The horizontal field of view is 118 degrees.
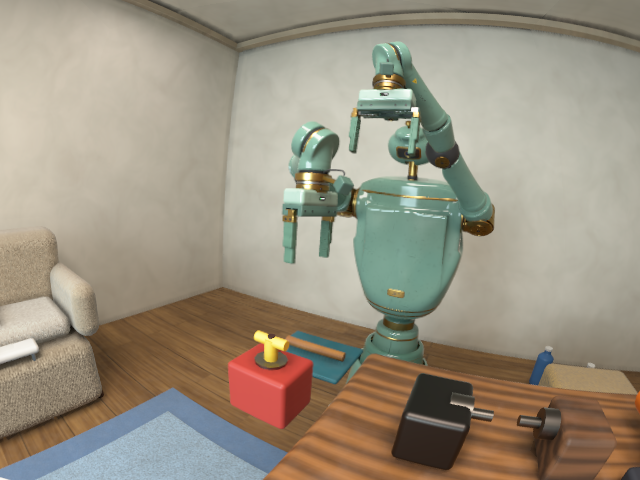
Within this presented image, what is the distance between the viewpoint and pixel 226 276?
348.9cm

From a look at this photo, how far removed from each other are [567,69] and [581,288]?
178.4 centimetres

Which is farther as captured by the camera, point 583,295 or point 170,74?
point 170,74

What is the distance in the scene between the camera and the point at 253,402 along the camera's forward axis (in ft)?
1.807

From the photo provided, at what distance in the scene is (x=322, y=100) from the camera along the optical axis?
2.715 metres

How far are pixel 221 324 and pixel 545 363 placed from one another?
2.598m

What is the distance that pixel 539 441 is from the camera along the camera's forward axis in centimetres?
38.0

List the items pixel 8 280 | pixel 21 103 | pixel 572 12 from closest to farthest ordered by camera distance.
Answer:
1. pixel 8 280
2. pixel 21 103
3. pixel 572 12

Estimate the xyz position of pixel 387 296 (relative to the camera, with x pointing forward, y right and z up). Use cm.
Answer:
(103.3, 23.0, -19.3)

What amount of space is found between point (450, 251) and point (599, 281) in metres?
2.020

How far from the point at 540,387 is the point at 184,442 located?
1.445m

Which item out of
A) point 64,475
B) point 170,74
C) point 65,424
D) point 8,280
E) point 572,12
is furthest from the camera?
point 170,74

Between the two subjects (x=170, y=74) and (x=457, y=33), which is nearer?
(x=457, y=33)

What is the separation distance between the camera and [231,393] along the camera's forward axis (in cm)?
57.7

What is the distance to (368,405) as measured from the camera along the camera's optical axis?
0.569 m

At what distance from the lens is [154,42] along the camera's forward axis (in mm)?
2123

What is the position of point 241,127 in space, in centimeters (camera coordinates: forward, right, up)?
(317.3, -85.6, 122.6)

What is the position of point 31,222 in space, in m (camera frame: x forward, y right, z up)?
(1.527, -2.035, 0.123)

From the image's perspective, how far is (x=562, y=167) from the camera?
6.092 feet

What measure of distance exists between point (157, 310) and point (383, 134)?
260.8cm

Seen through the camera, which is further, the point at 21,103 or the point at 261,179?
the point at 261,179

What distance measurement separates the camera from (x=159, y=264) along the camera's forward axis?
2.682 metres

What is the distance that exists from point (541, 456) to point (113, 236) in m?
2.829
